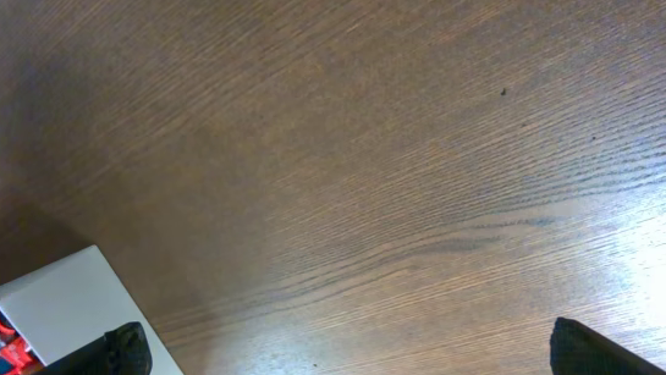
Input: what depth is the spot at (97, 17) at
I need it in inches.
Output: 11.6
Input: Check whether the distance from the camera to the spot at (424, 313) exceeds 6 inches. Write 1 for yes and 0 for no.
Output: 1
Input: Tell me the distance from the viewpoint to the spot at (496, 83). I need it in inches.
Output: 9.4
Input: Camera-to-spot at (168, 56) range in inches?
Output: 11.4
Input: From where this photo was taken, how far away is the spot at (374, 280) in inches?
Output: 12.1
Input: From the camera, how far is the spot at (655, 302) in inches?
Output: 10.0
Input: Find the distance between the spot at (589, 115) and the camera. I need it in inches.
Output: 9.1
